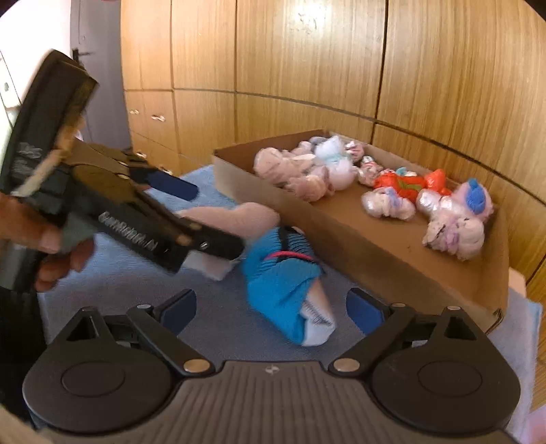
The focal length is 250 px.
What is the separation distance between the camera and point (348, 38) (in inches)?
10.74

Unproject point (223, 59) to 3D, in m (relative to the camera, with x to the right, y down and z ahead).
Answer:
(-0.099, -0.392, 0.456)

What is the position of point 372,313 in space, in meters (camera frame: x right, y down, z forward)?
(0.043, 0.032, 0.095)

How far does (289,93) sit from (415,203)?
11.25 inches

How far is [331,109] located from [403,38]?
0.172 m

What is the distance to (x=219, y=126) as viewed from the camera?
57.3cm

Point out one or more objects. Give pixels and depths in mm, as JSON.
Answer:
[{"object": "towel", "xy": [221, 314], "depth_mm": 159}, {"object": "shallow box", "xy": [376, 259], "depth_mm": 157}]

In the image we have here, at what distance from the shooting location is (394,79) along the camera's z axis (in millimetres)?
264

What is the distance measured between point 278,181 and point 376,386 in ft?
0.843

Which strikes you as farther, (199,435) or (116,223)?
(116,223)

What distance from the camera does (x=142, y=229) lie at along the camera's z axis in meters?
0.125

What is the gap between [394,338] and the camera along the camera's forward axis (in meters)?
0.066

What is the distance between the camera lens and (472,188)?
0.210m

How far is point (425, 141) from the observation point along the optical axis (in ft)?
0.911

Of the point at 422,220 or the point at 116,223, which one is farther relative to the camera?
the point at 422,220

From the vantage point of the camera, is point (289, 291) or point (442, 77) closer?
point (289, 291)

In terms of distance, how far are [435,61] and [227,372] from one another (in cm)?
37.3

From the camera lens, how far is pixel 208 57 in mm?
483
